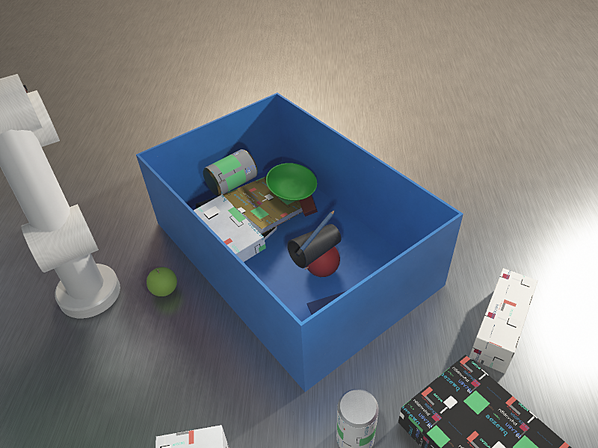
**Is the point at [303, 431] nearer the camera than the box located at [232, 228] is?
a) No
b) Yes**
b)

**Could you work out the distance between the box located at [232, 228] and the can located at [230, 172]?
a) 0.14 m
b) 0.07 m**
a)

**How far into the scene is the can located at [230, 172], counting from the camera?
a) 0.48 m
b) 1.88 m
c) 0.75 m
d) 1.19 m**
d)

